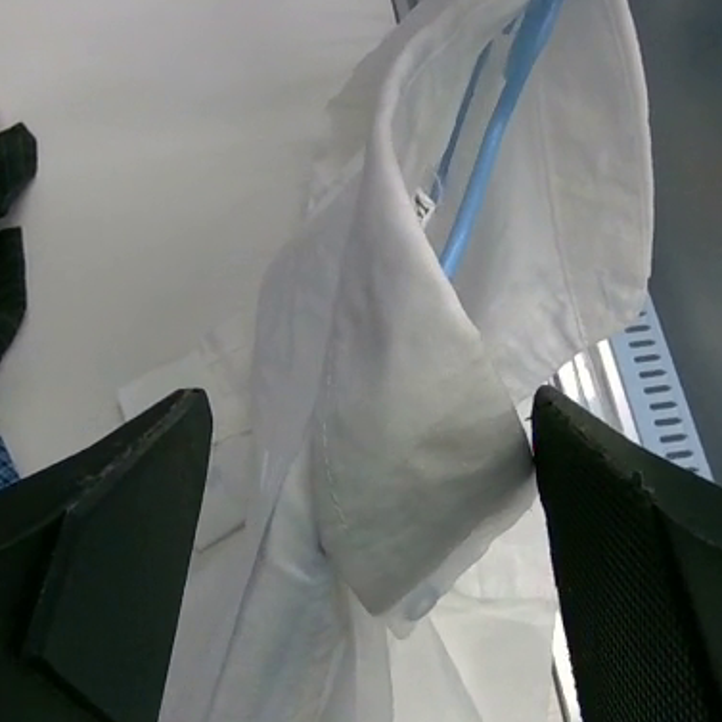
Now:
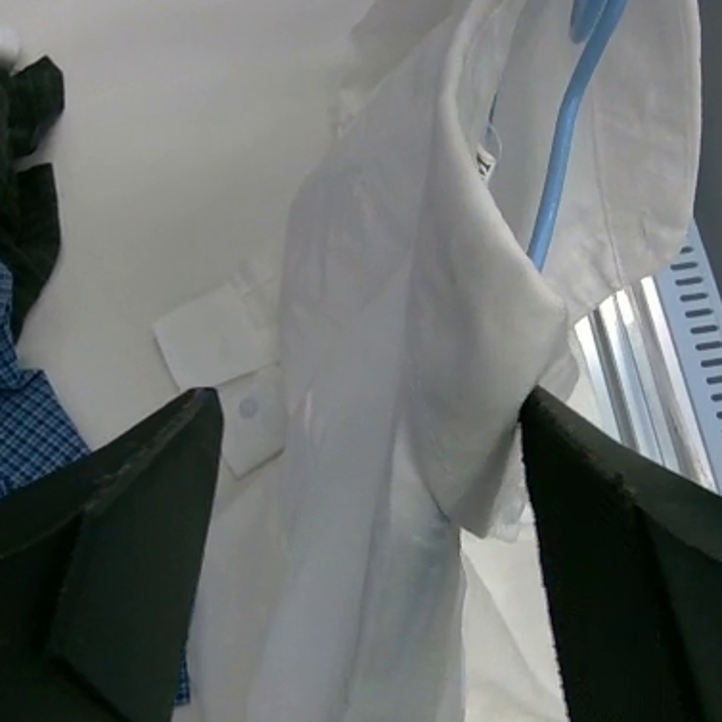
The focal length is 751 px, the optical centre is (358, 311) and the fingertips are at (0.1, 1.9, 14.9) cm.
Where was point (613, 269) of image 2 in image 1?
[575, 329]
